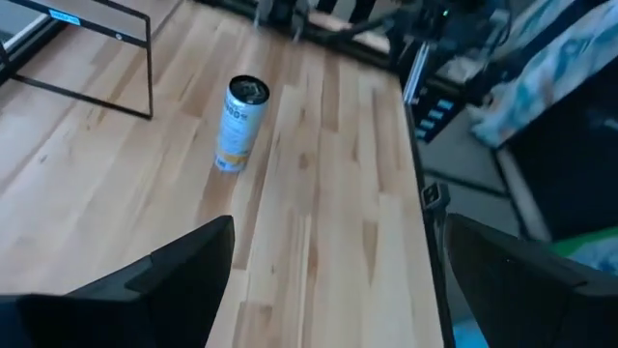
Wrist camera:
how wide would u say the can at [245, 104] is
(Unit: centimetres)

5.2

